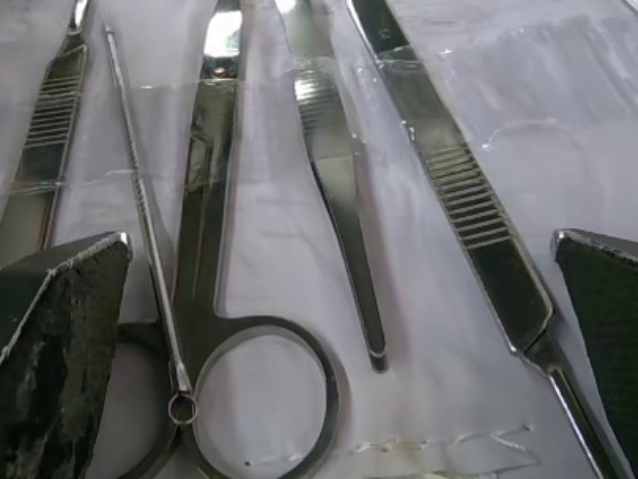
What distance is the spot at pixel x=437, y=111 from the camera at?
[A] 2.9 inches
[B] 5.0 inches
B

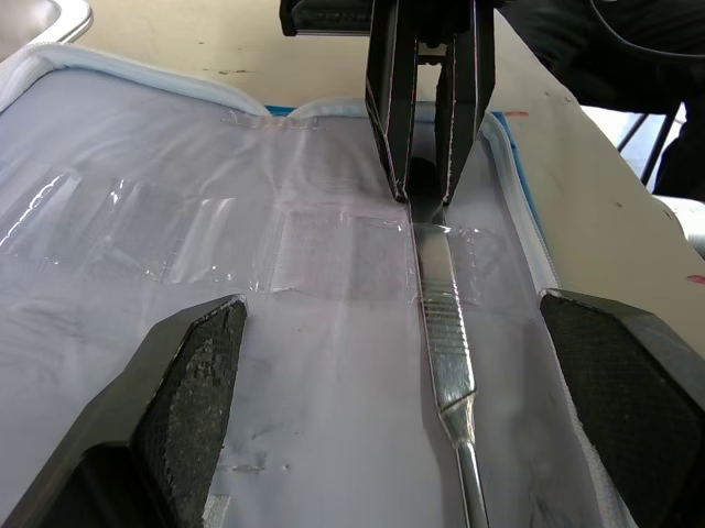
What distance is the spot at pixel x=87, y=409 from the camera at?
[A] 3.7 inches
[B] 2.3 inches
B

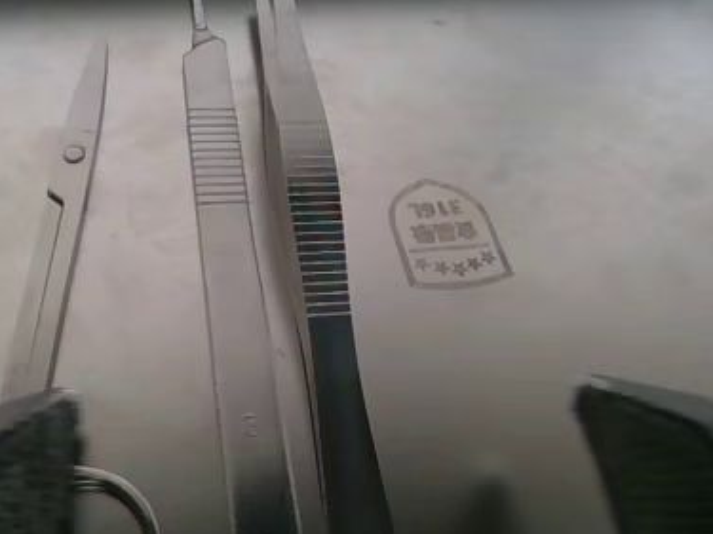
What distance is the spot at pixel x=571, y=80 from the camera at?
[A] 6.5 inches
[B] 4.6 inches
A

